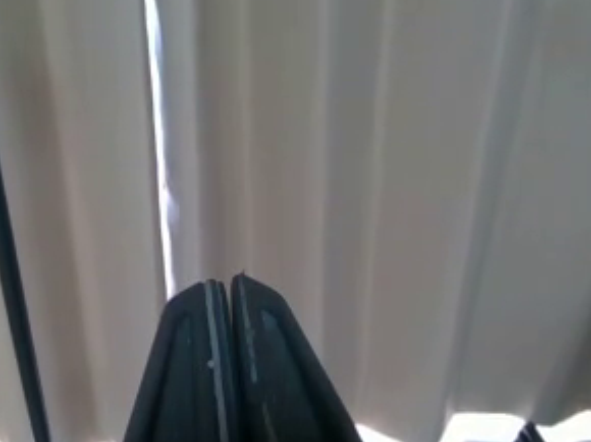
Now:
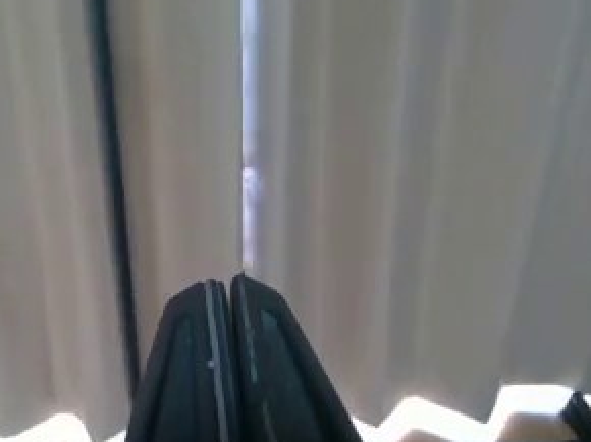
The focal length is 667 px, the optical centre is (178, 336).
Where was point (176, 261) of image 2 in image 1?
[97, 281]
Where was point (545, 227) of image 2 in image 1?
[488, 252]
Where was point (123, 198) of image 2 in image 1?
[7, 229]
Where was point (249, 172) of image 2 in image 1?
[164, 192]
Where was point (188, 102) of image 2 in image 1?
[96, 120]
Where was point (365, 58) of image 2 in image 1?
[283, 72]
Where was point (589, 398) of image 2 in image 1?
[542, 429]
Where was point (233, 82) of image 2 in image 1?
[139, 99]
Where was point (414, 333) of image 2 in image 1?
[354, 361]
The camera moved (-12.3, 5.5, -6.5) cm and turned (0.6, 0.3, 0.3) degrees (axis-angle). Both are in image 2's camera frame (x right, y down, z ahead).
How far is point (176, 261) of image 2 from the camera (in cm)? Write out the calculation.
In image 1: (97, 281)
Lens distortion: small
Corrected for the turn = (97, 281) rotated by (-0.6, -0.3, -0.3) degrees = (93, 288)
Parallax in x = 93 - 176 = -83 px
Pixels from centre = 93 - 178 = -85 px
Depth = (focal length * move right - pixels from centre * move ahead) / parallax = (667 * (-12.3) - (-85) * (-6.5)) / (-83) = (-8204.1 - 552.5) / (-83) = -8756.6 / (-83) = 105.5 cm
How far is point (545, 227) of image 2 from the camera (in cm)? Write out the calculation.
In image 1: (488, 252)
Lens distortion: small
Corrected for the turn = (488, 252) rotated by (-0.6, -0.3, -0.3) degrees = (483, 258)
Parallax in x = 483 - 545 = -62 px
Pixels from centre = 483 - 178 = 305 px
Depth = (focal length * move right - pixels from centre * move ahead) / parallax = (667 * (-12.3) - 305 * (-6.5)) / (-62) = (-8204.1 - (-1982.5)) / (-62) = -6221.6 / (-62) = 100.3 cm
